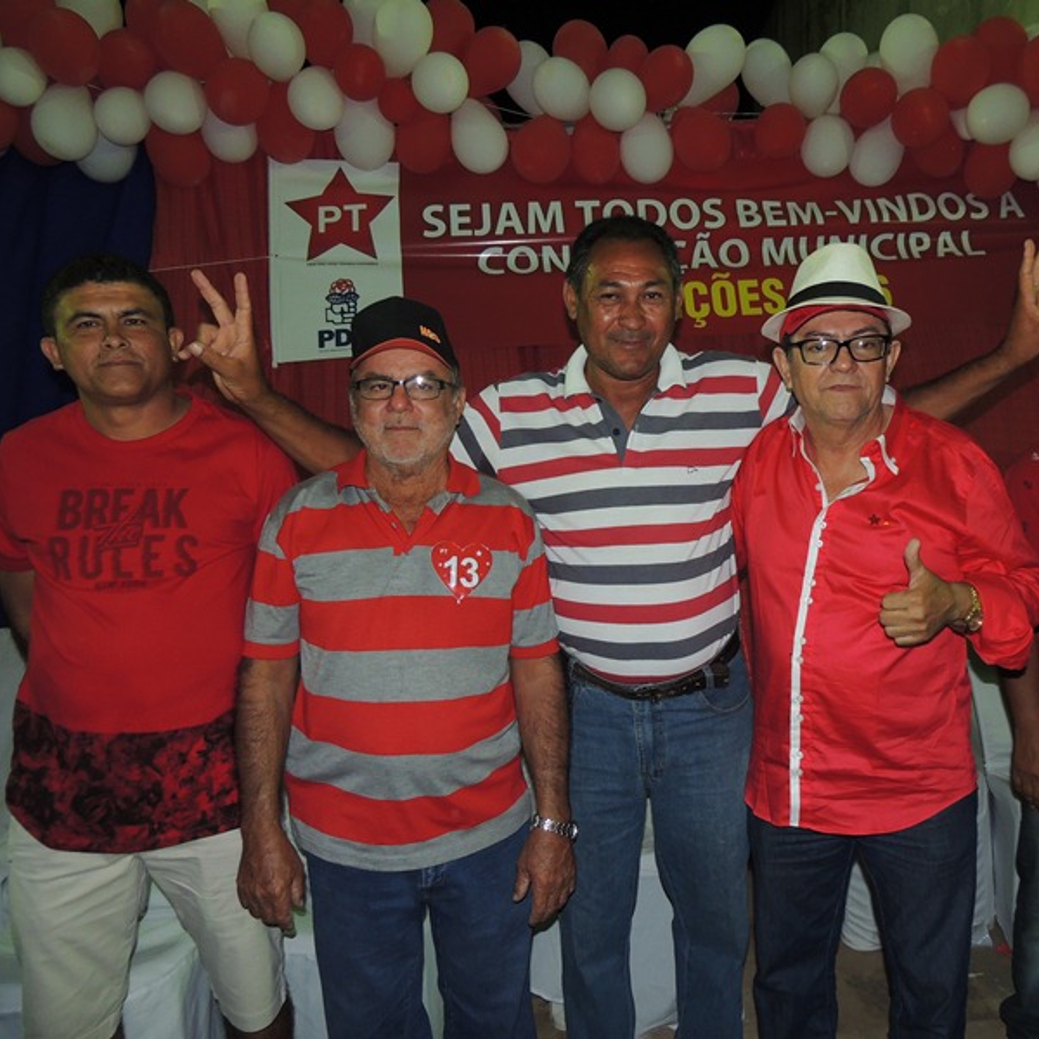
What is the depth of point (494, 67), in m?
2.50
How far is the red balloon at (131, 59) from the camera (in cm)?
257.0
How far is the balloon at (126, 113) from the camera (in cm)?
275.0
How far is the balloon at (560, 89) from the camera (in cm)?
253.0
